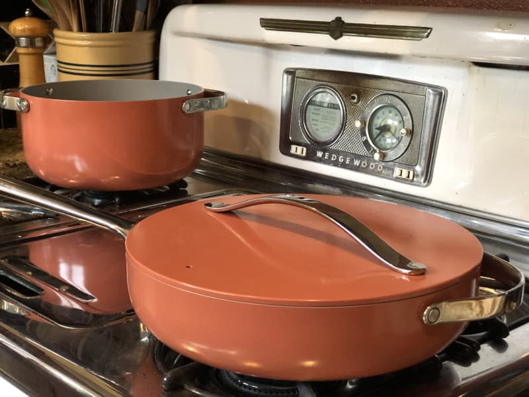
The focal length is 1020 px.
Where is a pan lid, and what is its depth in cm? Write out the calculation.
Location: (300, 253)
Edges: (128, 250), (480, 255)
Size in pixels = √((480 − 128)² + (255 − 250)²) = 352 px
Actual size ≈ 33.0 cm
Depth = focal length × actual size ÷ size in pixels = 1020 × 33.0 ÷ 352 = 95.6 cm
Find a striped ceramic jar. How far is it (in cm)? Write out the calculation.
Location: (104, 55)
Edges: (57, 55), (153, 55)
Size in pixels = 153 − 57 = 96 px
Actual size ≈ 14.4 cm
Depth = focal length × actual size ÷ size in pixels = 1020 × 14.4 ÷ 96 = 153.0 cm
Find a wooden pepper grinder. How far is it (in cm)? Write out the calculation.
Location: (30, 47)
Edges: (27, 9), (32, 85)
Size in pixels = √((32 − 27)² + (85 − 9)²) = 76 px
Actual size ≈ 12.6 cm
Depth = focal length × actual size ÷ size in pixels = 1020 × 12.6 ÷ 76 = 169.1 cm
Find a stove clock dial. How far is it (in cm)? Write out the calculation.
Location: (385, 127)
Edges: (385, 94), (386, 161)
Size in pixels = √((386 − 385)² + (161 − 94)²) = 67 px
Actual size ≈ 8.4 cm
Depth = focal length × actual size ÷ size in pixels = 1020 × 8.4 ÷ 67 = 127.9 cm
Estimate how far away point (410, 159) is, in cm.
125.8
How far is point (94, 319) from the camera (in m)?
1.04
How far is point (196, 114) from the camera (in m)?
1.36
